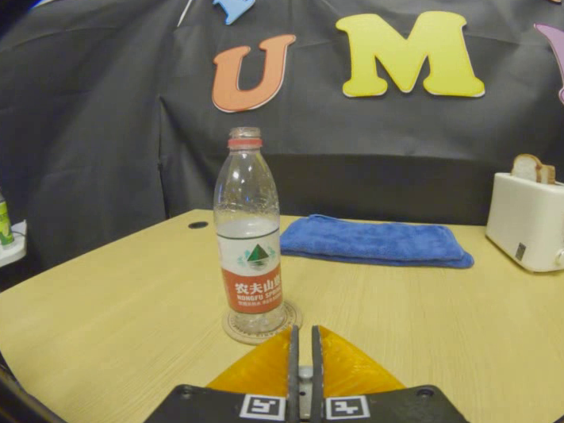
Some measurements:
The way the coaster at x=294, y=318 must go, vertically in the frame, to land at the bottle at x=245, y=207 is up.
In image terms, the vertical direction the blue towel at x=319, y=236 must move to reach the coaster at x=294, y=318 is down.
the blue towel at x=319, y=236 is the destination; in depth from the camera, the coaster at x=294, y=318 goes farther
